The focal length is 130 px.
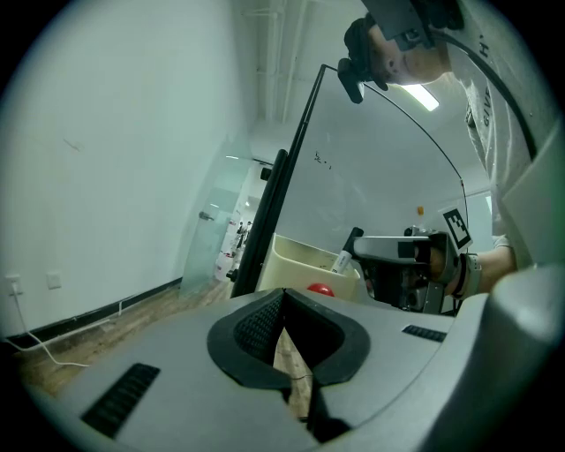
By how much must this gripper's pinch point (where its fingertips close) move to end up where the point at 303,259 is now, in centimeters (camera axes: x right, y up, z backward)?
(2.2, 0.1, -8.6)

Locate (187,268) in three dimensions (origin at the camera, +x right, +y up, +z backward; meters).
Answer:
(-1.333, -0.613, -1.582)

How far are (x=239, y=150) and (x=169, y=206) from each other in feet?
5.238

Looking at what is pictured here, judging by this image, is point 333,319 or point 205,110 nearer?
point 333,319

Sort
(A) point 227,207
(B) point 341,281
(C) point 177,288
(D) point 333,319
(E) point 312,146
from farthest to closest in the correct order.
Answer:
(A) point 227,207 → (C) point 177,288 → (E) point 312,146 → (B) point 341,281 → (D) point 333,319

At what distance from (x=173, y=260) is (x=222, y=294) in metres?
0.947

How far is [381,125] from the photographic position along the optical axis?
0.344 m

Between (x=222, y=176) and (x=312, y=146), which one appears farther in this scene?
(x=222, y=176)

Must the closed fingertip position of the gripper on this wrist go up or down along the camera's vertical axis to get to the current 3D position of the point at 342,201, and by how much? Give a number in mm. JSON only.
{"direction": "up", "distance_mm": 105}

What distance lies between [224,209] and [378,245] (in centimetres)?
234.8

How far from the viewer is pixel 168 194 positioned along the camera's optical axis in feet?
3.653

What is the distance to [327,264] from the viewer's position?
200mm

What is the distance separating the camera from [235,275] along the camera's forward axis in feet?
0.724

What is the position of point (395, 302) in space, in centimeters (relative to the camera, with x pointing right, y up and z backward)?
(16.3, -11.3, -14.3)

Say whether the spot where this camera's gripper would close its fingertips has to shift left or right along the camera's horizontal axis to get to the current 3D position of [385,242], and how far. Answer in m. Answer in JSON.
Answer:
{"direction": "right", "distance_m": 0.118}

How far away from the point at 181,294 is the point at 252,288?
1.977 meters

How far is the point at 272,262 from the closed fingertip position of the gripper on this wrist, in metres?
0.039

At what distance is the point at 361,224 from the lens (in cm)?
28.1

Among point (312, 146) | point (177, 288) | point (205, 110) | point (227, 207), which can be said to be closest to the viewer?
point (312, 146)

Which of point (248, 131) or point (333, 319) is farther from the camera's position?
point (248, 131)

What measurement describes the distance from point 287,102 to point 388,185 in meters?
3.006

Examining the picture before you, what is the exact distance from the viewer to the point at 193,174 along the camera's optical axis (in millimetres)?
1407

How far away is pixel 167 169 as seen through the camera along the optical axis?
1.001 meters

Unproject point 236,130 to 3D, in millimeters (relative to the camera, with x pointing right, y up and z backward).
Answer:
(-810, 1643, -1949)

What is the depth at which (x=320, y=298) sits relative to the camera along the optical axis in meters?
0.088

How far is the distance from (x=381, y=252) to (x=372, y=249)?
0.012 m

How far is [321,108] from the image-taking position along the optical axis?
307mm
